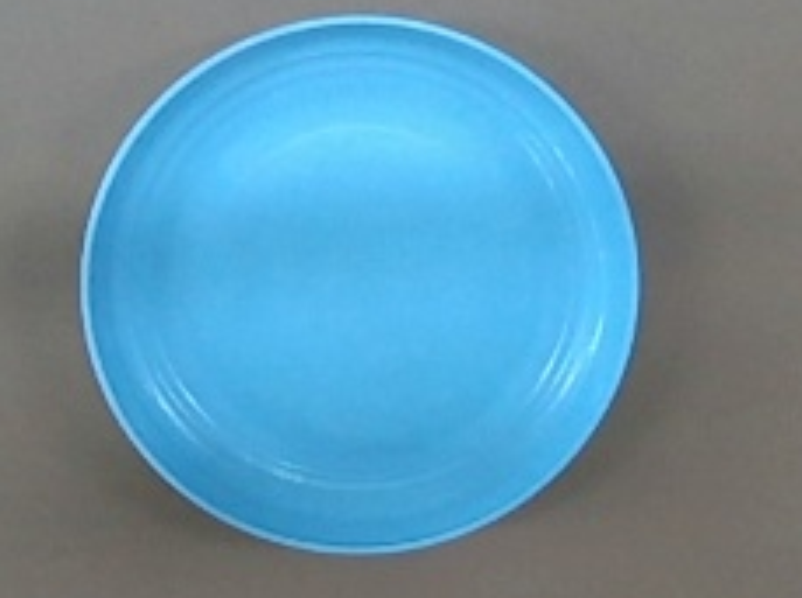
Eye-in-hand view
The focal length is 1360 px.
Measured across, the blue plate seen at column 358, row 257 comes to 19.5 cm.
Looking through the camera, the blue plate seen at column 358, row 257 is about 49.4 cm away.
